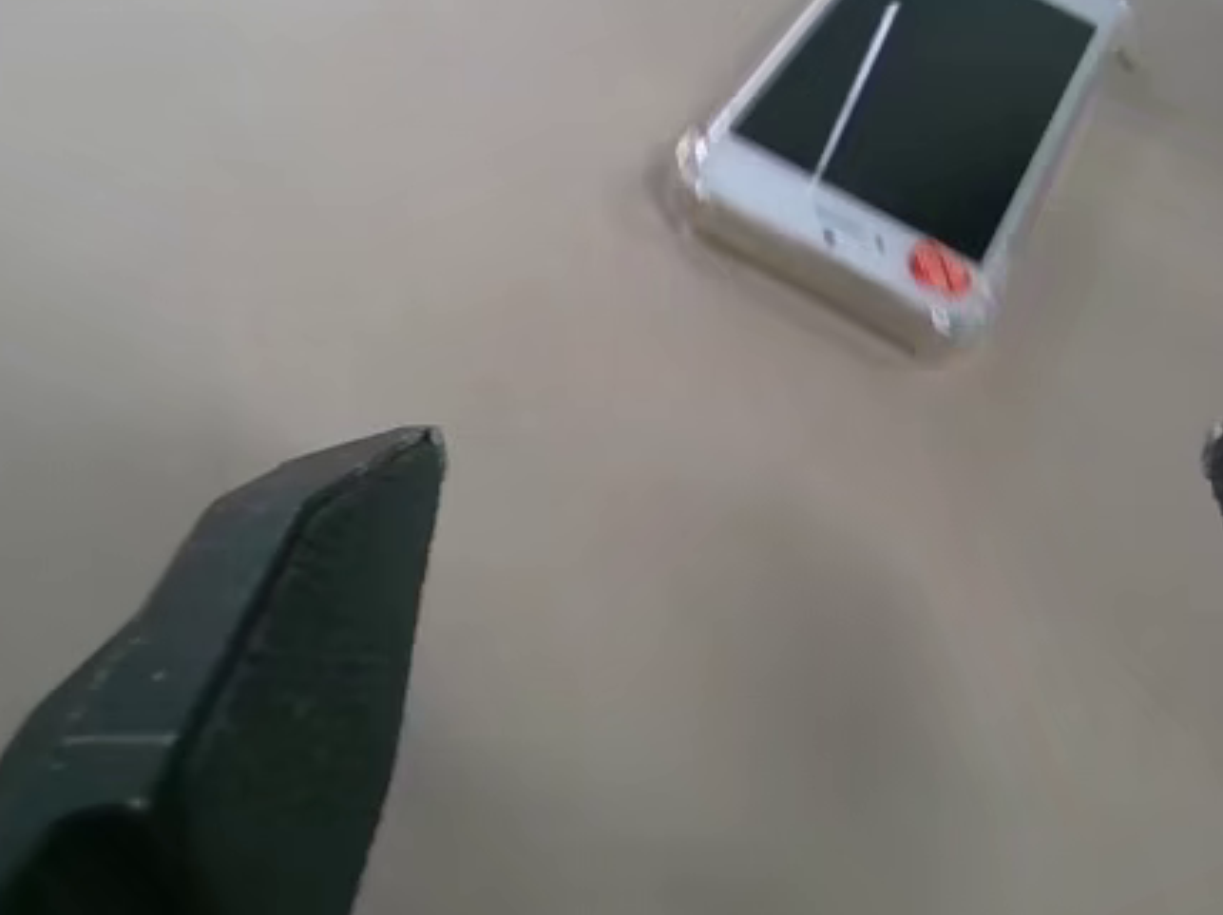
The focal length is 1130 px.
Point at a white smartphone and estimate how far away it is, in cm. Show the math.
Position in the image: (882, 161)
Endpoints: (777, 46), (1047, 187)
Apparent span = sqrt((1047 - 777)**2 + (187 - 46)**2) = 305 px
Physical span ~ 5.6 cm
Depth = focal length * physical span / apparent span = 1130 * 5.6 / 305 = 20.7 cm
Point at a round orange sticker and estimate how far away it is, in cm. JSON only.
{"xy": [939, 272], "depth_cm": 18.5}
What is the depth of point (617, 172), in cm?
19.4
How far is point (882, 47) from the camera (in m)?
0.216
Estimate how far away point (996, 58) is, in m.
0.222
